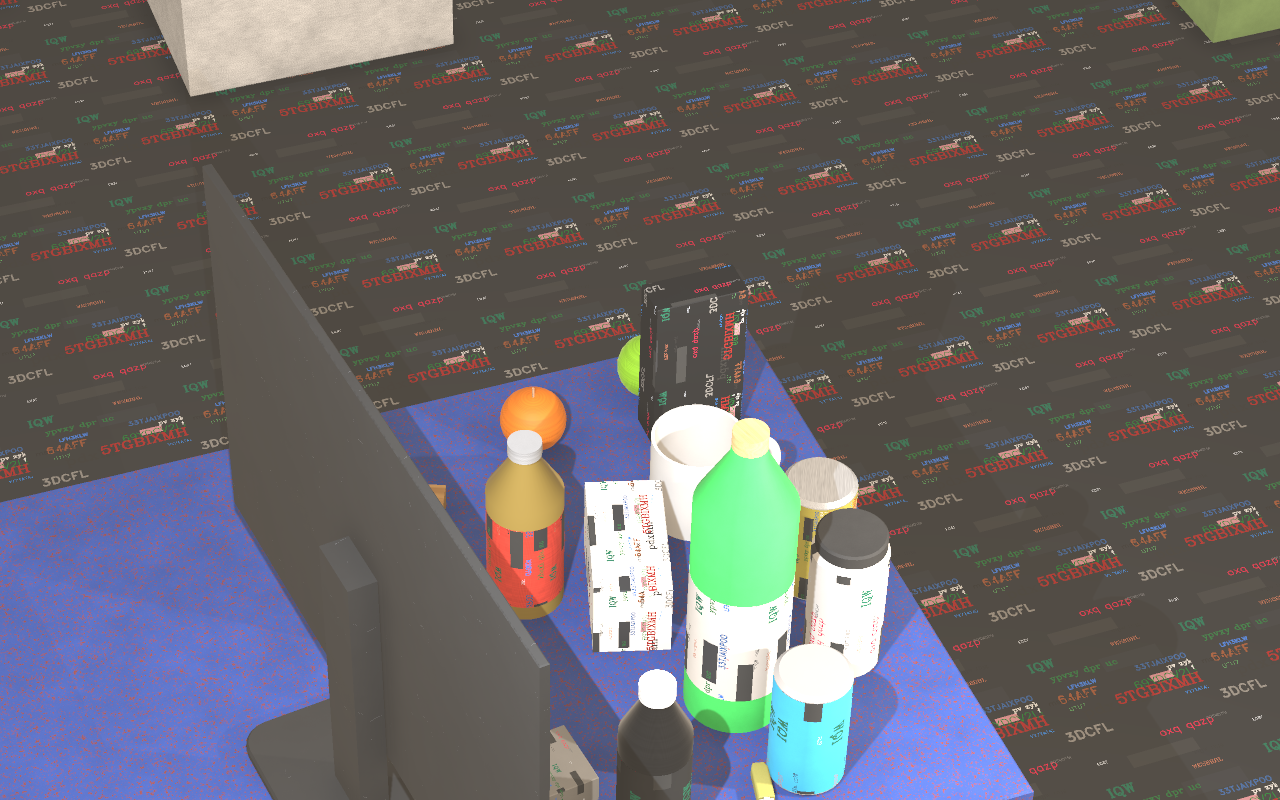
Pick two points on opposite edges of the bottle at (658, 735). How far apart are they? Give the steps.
Actual span ≈ 5.9 cm
Edge pixels: (618, 734), (693, 736)
Apparent span = √((693 - 618)² + (736 - 734)²) = 75 px
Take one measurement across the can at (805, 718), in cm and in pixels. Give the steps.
Actual span ≈ 6.5 cm
Edge pixels: (770, 716), (849, 722)
Apparent span = √((849 - 770)² + (722 - 716)²) = 79 px
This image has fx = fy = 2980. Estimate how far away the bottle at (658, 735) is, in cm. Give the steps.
Depth = focal length · actual span / apparent span = 2980 · 5.9 / 75 = 234.4 cm
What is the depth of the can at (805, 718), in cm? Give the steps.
Depth = focal length · actual span / apparent span = 2980 · 6.5 / 79 = 245.2 cm
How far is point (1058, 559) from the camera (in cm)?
402.2
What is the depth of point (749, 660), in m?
2.483
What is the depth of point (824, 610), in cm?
253.7
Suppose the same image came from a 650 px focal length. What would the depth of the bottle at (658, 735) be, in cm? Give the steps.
Depth = focal length · actual span / apparent span = 650 · 5.9 / 75 = 51.1 cm
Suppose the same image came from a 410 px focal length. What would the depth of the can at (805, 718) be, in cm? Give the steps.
Depth = focal length · actual span / apparent span = 410 · 6.5 / 79 = 33.7 cm
